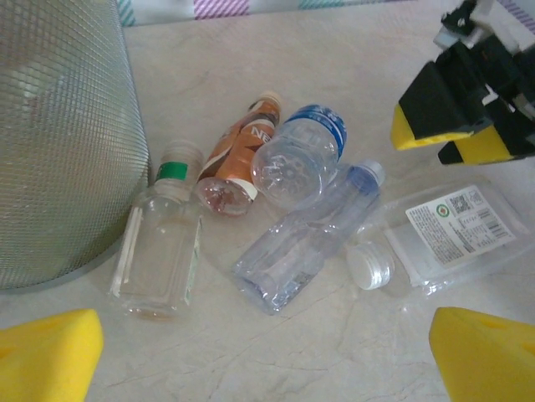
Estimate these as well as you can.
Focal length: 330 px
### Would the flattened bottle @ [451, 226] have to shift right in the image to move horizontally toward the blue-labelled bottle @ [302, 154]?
no

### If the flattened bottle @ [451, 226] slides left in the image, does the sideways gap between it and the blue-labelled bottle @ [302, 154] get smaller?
yes

